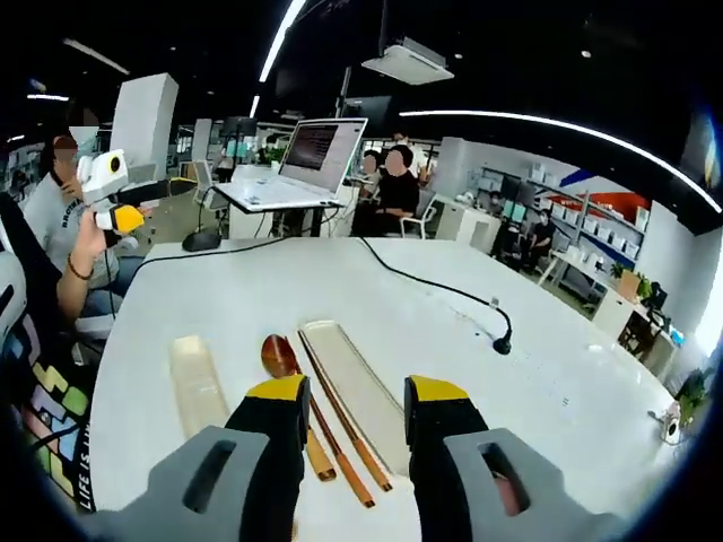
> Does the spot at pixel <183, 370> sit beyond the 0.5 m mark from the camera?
no
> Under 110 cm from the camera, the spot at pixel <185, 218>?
no
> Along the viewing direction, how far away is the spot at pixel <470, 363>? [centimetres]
31.0
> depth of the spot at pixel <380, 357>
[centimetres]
29.8
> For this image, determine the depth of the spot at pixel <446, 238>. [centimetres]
319.4
